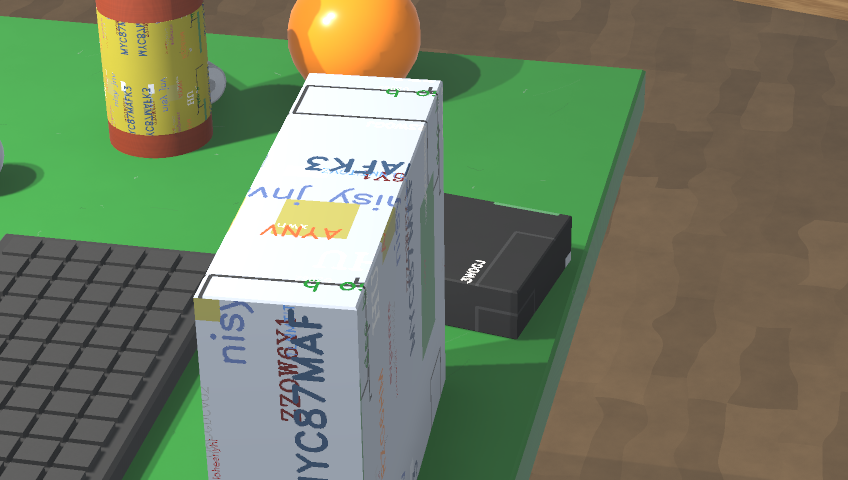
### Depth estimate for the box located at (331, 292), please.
70.9 cm

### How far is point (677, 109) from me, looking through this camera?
316.6 cm

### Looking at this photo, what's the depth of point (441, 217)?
89.2 cm

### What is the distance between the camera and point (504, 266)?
98.3 cm

